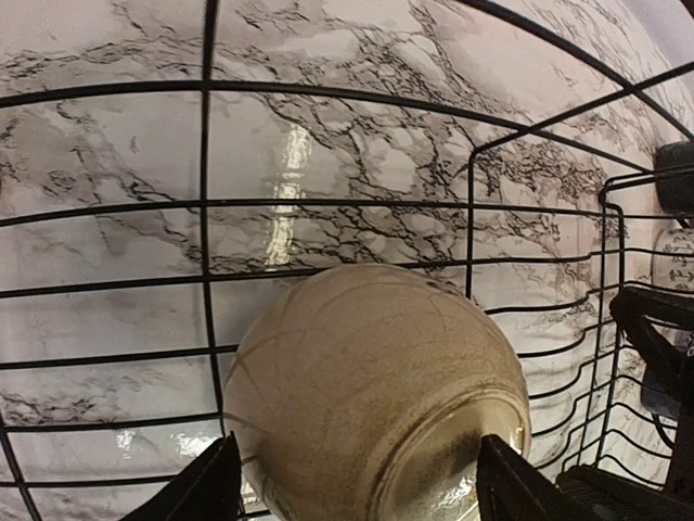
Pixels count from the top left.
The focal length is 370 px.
Of the two, the surface at (x=361, y=416) and the surface at (x=216, y=16), the one nearest the camera is the surface at (x=361, y=416).
Of the surface at (x=563, y=41) and the surface at (x=82, y=123), the shallower in depth is the surface at (x=563, y=41).
Taking depth into account, the surface at (x=241, y=359) and the surface at (x=563, y=41) are 5.1 in apart.
Along the camera's viewing axis, the surface at (x=587, y=153) is 9.5 in out.
Between the surface at (x=241, y=359) and the surface at (x=235, y=337), the one closer to the camera is the surface at (x=241, y=359).
Going straight from the surface at (x=82, y=123) to the surface at (x=361, y=416) covers 6.1 in.
The actual distance between the surface at (x=587, y=153) and the surface at (x=235, y=337) is close to 11.0 in.
